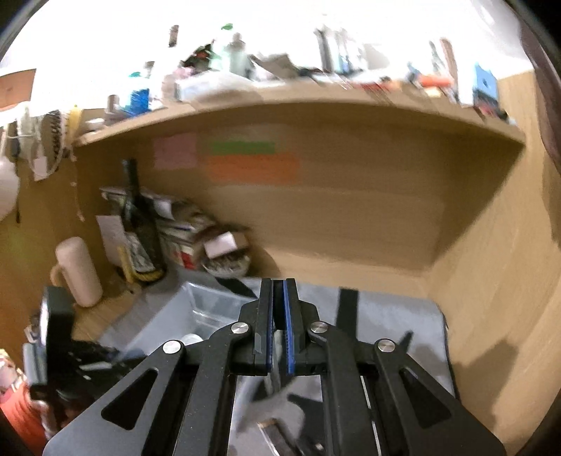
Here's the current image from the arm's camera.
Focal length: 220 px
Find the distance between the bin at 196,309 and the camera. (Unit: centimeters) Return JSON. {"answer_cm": 35.0}
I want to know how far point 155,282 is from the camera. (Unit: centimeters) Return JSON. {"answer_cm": 39.4}
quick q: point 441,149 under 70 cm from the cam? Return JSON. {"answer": true}
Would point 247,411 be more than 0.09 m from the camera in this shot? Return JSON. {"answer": true}
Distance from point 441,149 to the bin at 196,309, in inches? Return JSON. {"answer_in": 21.7}
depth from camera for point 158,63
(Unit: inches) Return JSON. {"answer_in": 12.0}
